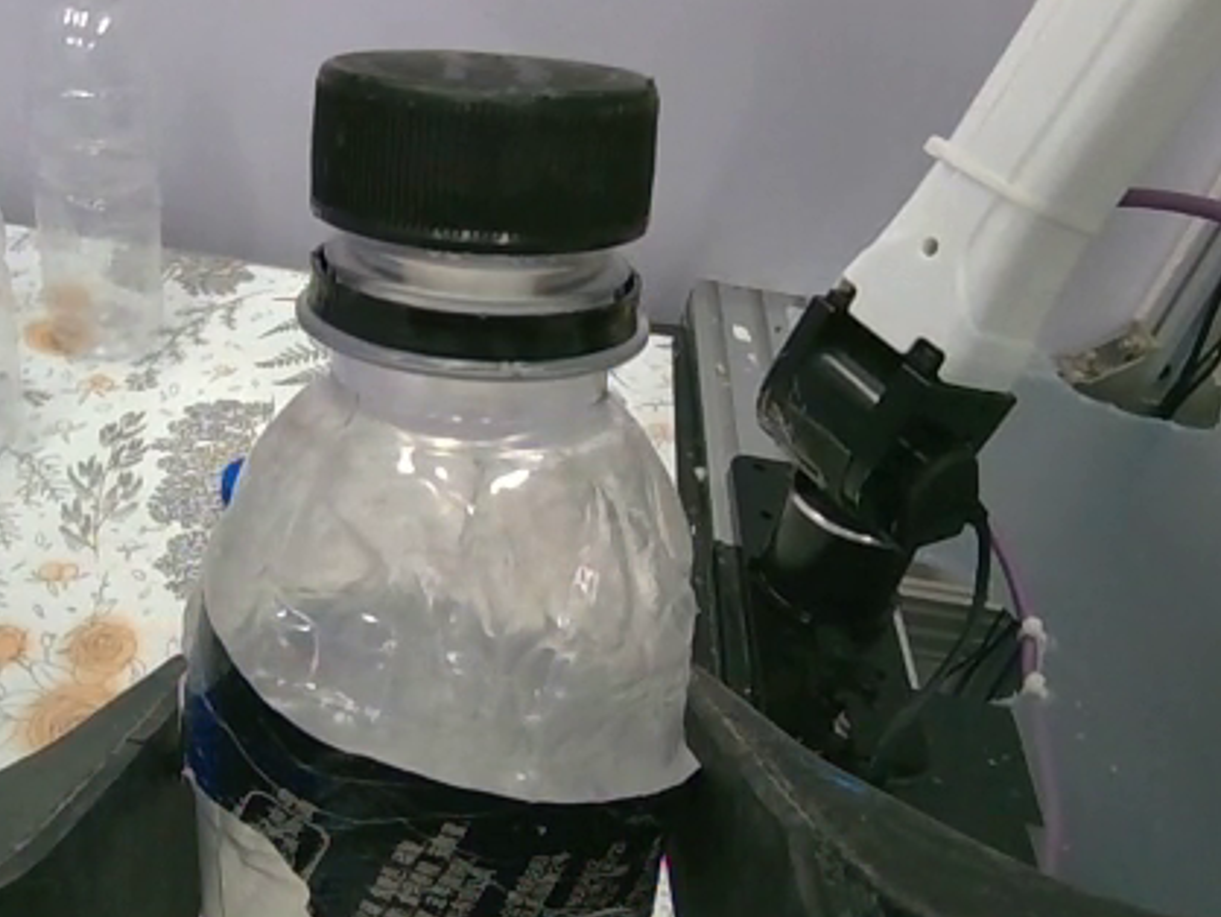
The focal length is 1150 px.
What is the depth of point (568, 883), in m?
0.107
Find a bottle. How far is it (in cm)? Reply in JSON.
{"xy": [445, 629], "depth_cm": 9.9}
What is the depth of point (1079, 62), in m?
0.362
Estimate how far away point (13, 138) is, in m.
0.731
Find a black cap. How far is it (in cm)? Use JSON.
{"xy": [457, 153], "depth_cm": 8.6}
